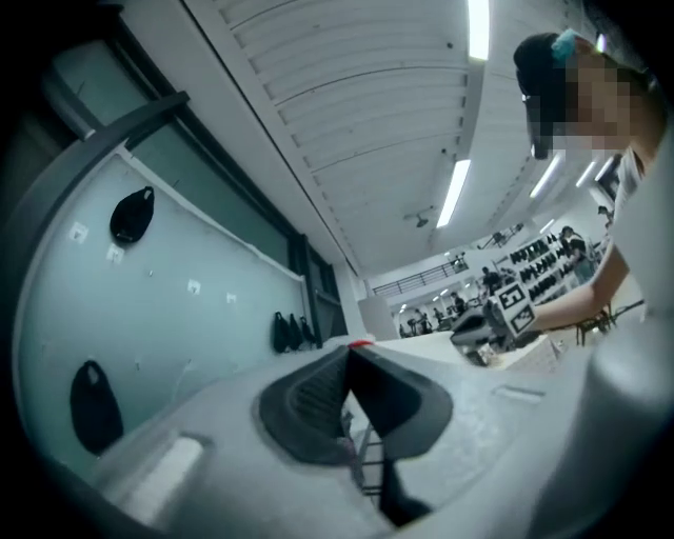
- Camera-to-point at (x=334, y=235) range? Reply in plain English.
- 2.18 m from the camera.
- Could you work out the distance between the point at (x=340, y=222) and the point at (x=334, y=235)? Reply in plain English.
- That's roughly 0.24 m.
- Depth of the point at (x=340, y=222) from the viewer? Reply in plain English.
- About 2.27 m.
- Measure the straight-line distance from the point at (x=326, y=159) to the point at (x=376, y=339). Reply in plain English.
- They're about 2.24 m apart.
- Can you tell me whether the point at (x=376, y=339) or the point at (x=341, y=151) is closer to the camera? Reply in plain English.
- The point at (x=341, y=151) is closer.
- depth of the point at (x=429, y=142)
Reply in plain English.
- That's 1.37 m.
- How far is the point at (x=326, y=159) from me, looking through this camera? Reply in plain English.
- The depth is 1.38 m.
